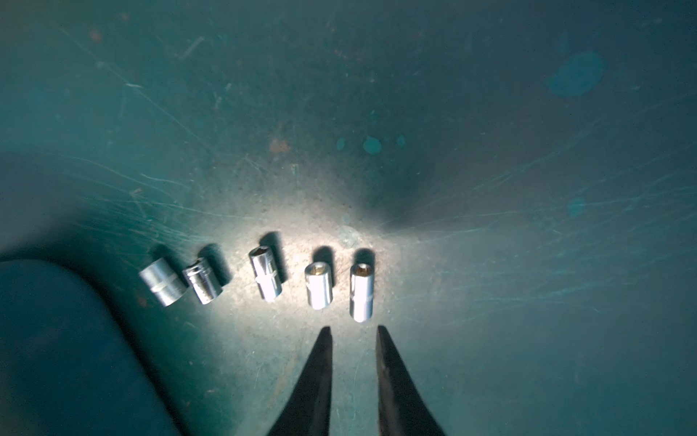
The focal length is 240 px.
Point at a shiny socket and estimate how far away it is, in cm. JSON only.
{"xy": [265, 267], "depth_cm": 12.7}
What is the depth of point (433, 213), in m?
0.12
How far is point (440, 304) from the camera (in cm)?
13.4
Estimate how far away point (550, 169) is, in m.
0.11
